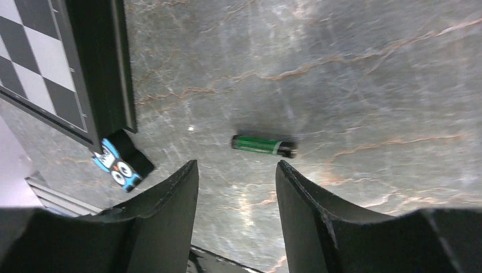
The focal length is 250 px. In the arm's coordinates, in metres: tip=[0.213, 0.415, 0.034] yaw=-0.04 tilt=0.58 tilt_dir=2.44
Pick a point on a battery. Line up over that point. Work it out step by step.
Battery: at (246, 143)
Spot straight below the gripper: (248, 151)
Gap right in the picture: about -0.001 m
Gap up in the picture: about 0.005 m
Picture right, in the arm's axes = (cos(yaw), sin(yaw)) = (cos(-0.04), sin(-0.04)) = (0.999, -0.040)
Picture up, in the arm's axes = (-sin(yaw), cos(yaw)) = (0.040, 0.999)
Move = gap right * picture right + gap up * picture up = -0.001 * (0.999, -0.040) + 0.005 * (0.040, 0.999) = (-0.001, 0.005) m
Goal = tip + move = (0.213, 0.415) + (-0.001, 0.005) = (0.212, 0.420) m
Distance to move = sqrt((-0.001)^2 + 0.005^2) = 0.005 m
Lined up before moving (within 0.02 m)? 0.005 < 0.02, so yes
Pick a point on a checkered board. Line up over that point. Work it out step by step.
Checkered board: at (39, 78)
Spot straight below the gripper: (248, 151)
Gap right in the picture: about -0.160 m
Gap up in the picture: about 0.035 m
Picture right, in the arm's axes = (cos(yaw), sin(yaw)) = (cos(-0.04), sin(-0.04)) = (0.999, -0.040)
Picture up, in the arm's axes = (-sin(yaw), cos(yaw)) = (0.040, 0.999)
Move = gap right * picture right + gap up * picture up = -0.160 * (0.999, -0.040) + 0.035 * (0.040, 0.999) = (-0.158, 0.041) m
Goal = tip + move = (0.213, 0.415) + (-0.158, 0.041) = (0.055, 0.456) m
Distance to move = sqrt((-0.158)^2 + 0.041^2) = 0.163 m
Lined up before moving (within 0.02 m)? 0.163 >= 0.02, so no
